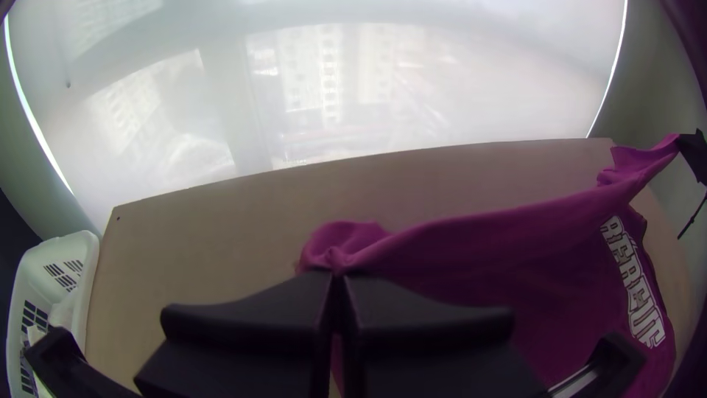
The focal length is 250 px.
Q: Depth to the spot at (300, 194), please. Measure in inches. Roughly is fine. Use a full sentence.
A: The camera sees the spot at (300, 194) at a depth of 11 in.
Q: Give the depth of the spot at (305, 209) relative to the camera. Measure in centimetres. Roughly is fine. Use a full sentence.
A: The spot at (305, 209) is at a depth of 26 cm.
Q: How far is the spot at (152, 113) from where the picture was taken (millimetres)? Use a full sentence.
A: Looking through the camera, the spot at (152, 113) is about 380 mm away.
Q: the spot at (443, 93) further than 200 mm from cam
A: Yes
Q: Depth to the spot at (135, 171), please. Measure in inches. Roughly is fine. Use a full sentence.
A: From the viewpoint of this photo, the spot at (135, 171) is 18 in away.
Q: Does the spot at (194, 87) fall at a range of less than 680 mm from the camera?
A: Yes
